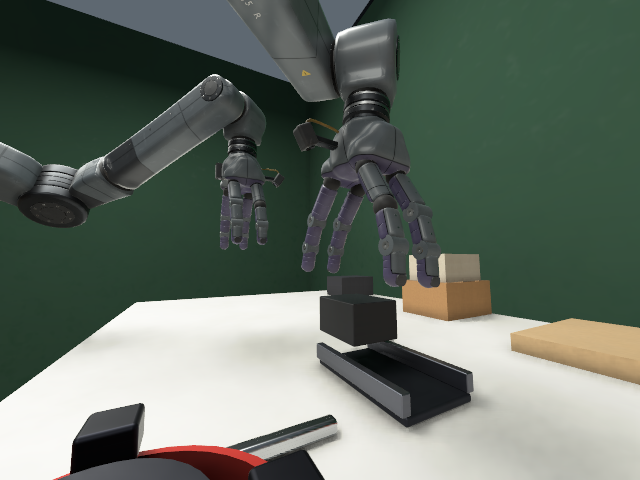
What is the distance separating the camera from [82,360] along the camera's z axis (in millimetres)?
418

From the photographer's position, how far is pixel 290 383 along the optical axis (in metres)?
0.332

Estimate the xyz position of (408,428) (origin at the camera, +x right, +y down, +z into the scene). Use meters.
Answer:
(0.084, 0.178, 0.240)

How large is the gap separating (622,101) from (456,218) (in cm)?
64.6

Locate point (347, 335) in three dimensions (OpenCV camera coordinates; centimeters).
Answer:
(3.8, 13.1, 35.0)

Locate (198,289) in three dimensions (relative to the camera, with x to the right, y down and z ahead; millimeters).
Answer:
(-1095, 446, 2293)

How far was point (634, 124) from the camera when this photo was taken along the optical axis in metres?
0.784

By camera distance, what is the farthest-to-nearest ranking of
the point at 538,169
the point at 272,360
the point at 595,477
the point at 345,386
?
the point at 538,169 → the point at 272,360 → the point at 345,386 → the point at 595,477

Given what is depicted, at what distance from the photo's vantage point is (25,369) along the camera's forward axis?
1.760 meters

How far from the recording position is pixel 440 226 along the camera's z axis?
1377mm

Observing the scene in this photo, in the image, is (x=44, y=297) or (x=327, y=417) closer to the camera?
(x=327, y=417)

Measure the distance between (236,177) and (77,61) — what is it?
8.849ft

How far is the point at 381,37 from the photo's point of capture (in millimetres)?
291

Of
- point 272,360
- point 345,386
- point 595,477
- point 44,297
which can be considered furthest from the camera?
point 44,297

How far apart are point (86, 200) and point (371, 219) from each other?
63.90 inches

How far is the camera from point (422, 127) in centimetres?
150.9

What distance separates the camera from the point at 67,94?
1988 mm

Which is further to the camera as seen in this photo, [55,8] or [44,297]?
[55,8]

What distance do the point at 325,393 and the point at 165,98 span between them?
2.845 metres

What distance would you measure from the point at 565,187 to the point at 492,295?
50.0 centimetres

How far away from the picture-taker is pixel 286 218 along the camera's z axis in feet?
8.987

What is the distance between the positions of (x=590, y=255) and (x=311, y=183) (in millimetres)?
2355
